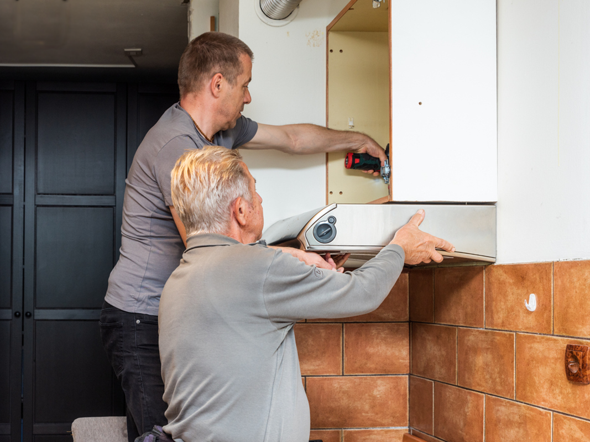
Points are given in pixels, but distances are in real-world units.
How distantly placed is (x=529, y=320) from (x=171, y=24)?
2.42 meters

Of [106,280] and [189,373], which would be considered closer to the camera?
[189,373]

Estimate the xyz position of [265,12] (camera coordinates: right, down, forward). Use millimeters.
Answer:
(-98, -698, 1977)

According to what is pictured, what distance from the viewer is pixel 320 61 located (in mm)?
2031

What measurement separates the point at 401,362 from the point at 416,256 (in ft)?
2.54

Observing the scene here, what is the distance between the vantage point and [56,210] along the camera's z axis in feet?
12.7

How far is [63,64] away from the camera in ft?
11.9

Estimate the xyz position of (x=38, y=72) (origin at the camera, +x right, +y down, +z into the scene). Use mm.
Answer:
(-1617, -936, 3723)

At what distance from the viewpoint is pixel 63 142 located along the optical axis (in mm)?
3901

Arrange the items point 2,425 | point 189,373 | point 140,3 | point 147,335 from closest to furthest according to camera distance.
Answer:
point 189,373
point 147,335
point 140,3
point 2,425

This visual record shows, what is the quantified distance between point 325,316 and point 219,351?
21 cm

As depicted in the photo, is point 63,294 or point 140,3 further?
point 63,294

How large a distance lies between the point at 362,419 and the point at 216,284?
1.16 metres

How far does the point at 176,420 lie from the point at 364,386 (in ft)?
3.31

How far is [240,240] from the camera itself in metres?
1.16

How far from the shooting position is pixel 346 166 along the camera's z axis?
76.8 inches

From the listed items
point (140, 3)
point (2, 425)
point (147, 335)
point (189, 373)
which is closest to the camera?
point (189, 373)

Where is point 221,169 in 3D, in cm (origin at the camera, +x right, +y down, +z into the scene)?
(-14, -10, 111)

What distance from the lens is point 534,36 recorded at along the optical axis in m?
1.40

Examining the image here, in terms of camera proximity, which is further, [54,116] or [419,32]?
[54,116]

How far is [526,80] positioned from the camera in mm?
1422

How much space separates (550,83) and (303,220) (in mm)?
649

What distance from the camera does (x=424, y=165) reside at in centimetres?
148
